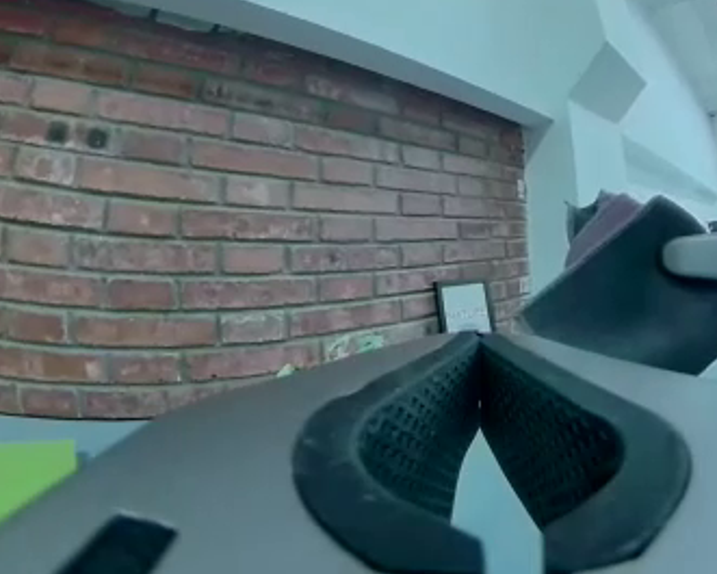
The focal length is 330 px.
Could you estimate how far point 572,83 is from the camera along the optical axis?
27.03 inches

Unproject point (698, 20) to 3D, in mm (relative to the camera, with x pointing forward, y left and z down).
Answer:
(1212, -3048, -2293)

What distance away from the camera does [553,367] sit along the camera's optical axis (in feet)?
0.271

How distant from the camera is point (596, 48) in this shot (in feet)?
1.928

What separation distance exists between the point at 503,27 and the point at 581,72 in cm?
28.3

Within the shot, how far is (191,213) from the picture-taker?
572 millimetres

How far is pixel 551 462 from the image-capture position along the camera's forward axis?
7.8 cm

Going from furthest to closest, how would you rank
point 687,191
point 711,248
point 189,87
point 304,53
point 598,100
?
point 687,191 > point 598,100 > point 304,53 > point 189,87 > point 711,248

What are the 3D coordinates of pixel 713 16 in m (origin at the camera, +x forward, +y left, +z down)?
(1.079, -3.154, -2.292)

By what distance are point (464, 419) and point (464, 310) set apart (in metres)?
0.724

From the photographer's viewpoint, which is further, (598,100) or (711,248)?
(598,100)

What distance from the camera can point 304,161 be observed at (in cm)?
63.9

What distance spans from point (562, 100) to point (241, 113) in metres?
0.880

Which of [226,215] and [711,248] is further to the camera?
[226,215]

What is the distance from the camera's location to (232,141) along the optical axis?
1.899 ft

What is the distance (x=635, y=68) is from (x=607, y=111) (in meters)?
0.194

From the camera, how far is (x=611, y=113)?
818 millimetres

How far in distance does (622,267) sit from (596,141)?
39.71 inches

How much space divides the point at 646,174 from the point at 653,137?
416 millimetres

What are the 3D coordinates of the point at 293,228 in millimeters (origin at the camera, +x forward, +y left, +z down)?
(648, 126, -107)

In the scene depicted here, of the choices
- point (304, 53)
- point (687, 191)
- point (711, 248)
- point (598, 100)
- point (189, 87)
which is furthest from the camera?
point (687, 191)

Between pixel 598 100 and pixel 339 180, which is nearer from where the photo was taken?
pixel 339 180

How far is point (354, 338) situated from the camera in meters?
0.723
